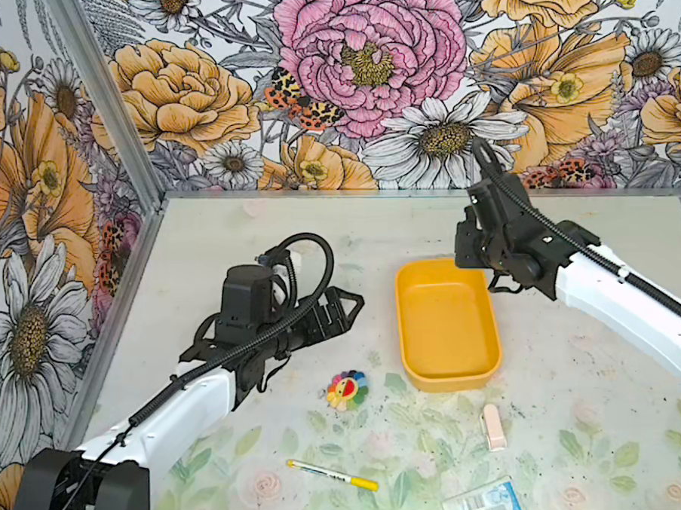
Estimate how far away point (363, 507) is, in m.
0.835
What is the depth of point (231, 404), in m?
0.626
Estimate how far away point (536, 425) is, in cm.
91.2
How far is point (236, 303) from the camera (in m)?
0.681
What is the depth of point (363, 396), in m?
0.928
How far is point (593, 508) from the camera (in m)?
0.834
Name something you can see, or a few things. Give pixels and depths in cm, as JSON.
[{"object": "colourful round toy", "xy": [347, 391], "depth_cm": 92.9}, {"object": "pink small tube", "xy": [493, 426], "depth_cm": 88.1}]
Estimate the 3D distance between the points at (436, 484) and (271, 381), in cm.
29.6
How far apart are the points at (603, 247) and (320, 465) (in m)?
0.537
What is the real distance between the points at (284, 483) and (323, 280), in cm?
36.8
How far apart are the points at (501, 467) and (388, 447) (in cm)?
17.5
